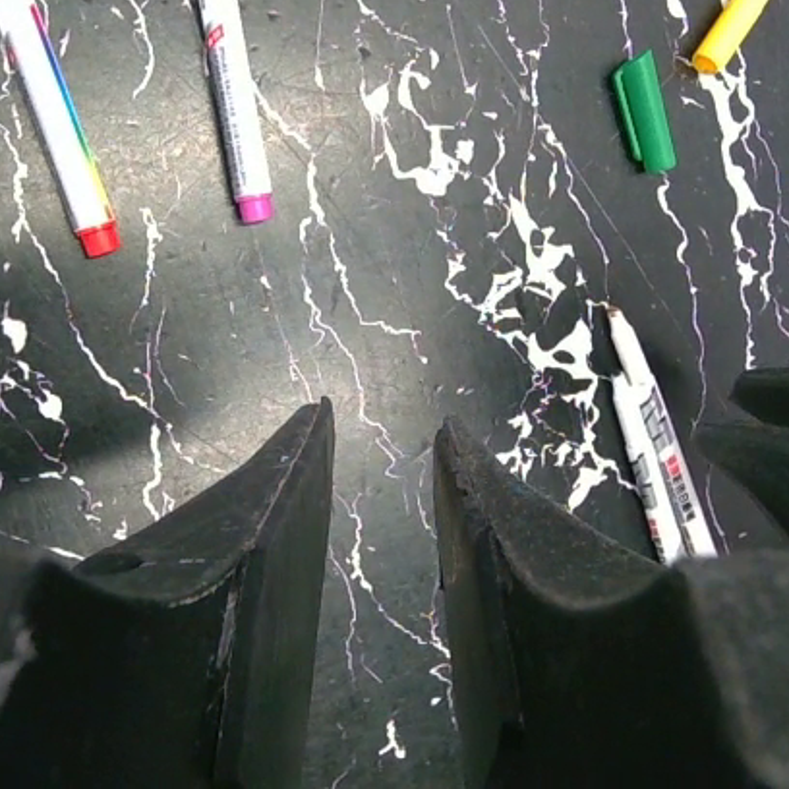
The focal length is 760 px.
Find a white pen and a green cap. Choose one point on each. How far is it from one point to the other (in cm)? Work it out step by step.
White pen: at (219, 14), depth: about 20.3 cm
Green cap: at (637, 84), depth: about 26.2 cm
Offset across the image: about 13.2 cm
Depth offset = 26.2 - 20.3 = 5.9 cm
Straight-line distance = sqrt(offset across the image^2 + depth offset^2) = sqrt(13.2^2 + 5.9^2) = 14.5 cm
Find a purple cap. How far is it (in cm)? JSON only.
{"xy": [254, 207], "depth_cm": 21.4}
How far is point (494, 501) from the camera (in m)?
0.095
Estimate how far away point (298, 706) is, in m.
0.105
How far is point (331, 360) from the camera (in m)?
0.237
